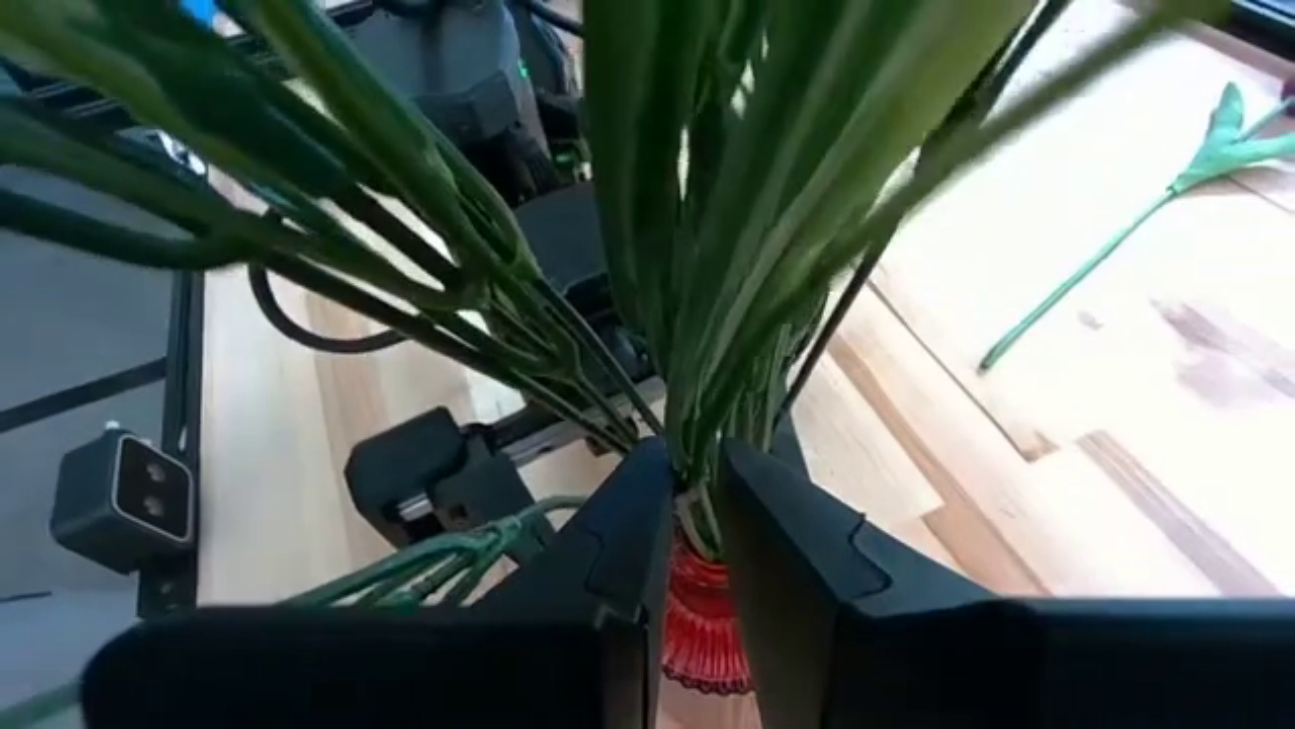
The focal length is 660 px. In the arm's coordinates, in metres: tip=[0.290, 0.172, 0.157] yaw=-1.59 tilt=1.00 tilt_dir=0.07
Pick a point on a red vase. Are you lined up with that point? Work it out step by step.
Red vase: at (703, 659)
Where the gripper would land if lowered straight down: (734, 681)
Gap right in the image ≈ -0.007 m
Gap up in the image ≈ -0.009 m (measured in the arm's xy plane; from this camera angle, the point appears above the landing spot)
Image right, in the arm's axes = (cos(yaw), sin(yaw)) = (cos(-1.59), sin(-1.59)) = (-0.019, -1.000)
Image up, in the arm's axes = (-sin(yaw), cos(yaw)) = (1.000, -0.019)
Move = gap right · image right + gap up · image up = -0.007 · (-0.019, -1.000) + (-0.009) · (1.000, -0.019) = (-0.009, 0.007) m
New position = tip + move = (0.290, 0.172) + (-0.009, 0.007) = (0.281, 0.179) m
Distance to move = √((-0.009)² + 0.007²) = 0.011 m
Lined up (within 0.02 m)? 0.011 < 0.02, so yes
